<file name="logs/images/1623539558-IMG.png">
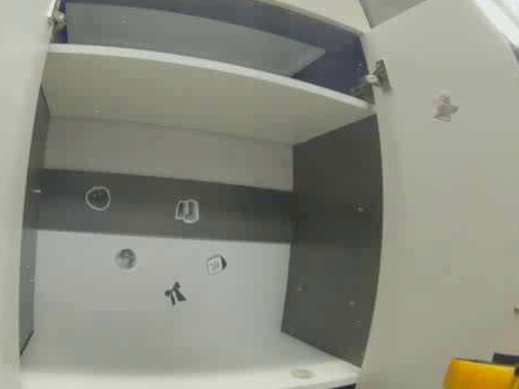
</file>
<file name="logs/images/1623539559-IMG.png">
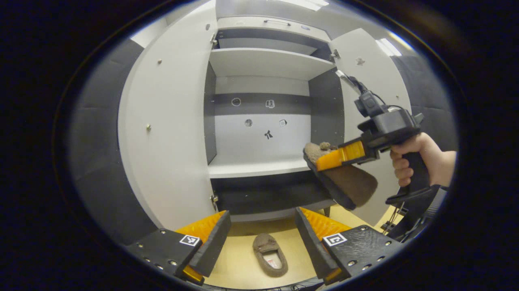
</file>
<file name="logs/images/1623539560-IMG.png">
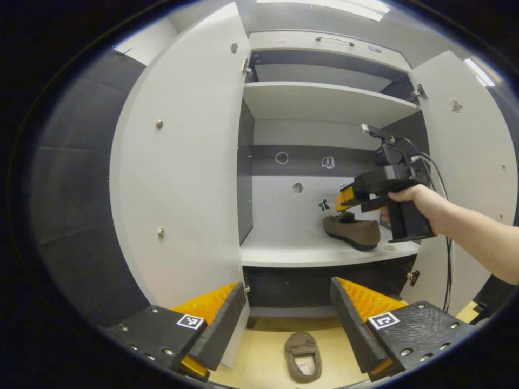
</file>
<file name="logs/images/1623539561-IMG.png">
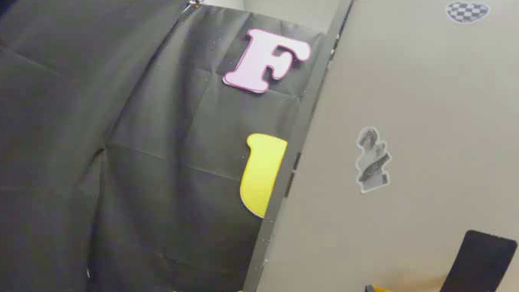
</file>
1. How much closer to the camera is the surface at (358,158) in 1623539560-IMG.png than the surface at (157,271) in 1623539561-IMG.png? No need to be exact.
28 centimetres
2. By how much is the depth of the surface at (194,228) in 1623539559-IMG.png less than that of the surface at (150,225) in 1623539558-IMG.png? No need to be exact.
52 centimetres
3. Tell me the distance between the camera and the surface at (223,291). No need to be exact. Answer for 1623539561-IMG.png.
82 centimetres
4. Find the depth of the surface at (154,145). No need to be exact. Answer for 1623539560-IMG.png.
14 centimetres
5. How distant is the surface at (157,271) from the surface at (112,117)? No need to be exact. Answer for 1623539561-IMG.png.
71 centimetres
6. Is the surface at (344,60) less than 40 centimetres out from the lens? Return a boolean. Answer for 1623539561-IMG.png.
True
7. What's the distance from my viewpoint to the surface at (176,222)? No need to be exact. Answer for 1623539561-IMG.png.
85 centimetres
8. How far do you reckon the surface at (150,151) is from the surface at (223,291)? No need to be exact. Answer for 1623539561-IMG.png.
69 centimetres
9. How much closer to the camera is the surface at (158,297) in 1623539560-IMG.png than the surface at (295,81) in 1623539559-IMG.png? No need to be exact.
46 centimetres
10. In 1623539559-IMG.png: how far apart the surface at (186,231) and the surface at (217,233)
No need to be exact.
3 centimetres
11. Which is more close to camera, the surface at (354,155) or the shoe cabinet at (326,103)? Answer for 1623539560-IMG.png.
The shoe cabinet at (326,103)
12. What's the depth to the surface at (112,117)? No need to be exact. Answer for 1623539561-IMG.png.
83 centimetres
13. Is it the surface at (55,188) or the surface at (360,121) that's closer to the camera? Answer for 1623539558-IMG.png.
The surface at (55,188)
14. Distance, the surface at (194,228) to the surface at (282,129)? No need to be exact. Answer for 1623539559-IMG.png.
59 centimetres
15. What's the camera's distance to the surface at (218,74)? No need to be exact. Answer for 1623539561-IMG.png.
95 centimetres
